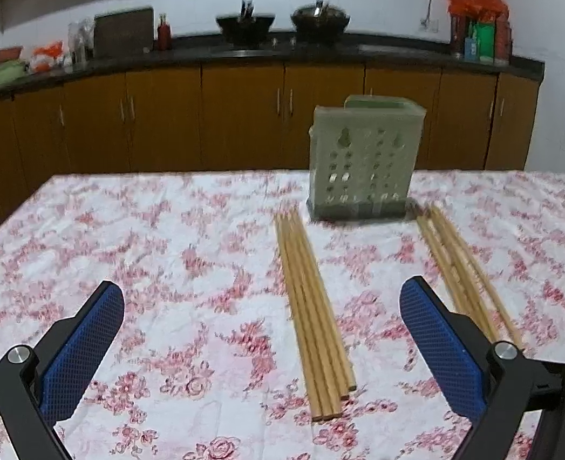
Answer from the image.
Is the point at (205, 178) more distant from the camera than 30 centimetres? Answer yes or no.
Yes.
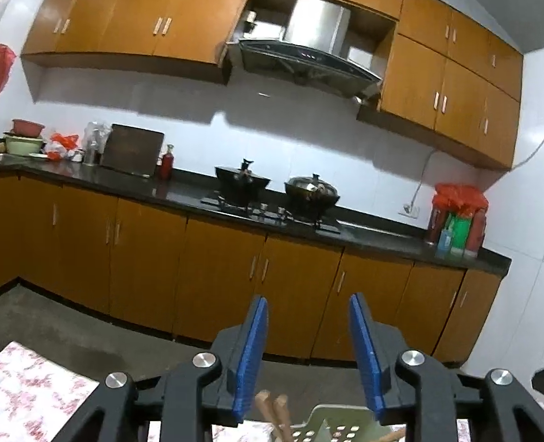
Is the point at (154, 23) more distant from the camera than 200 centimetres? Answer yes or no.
No.
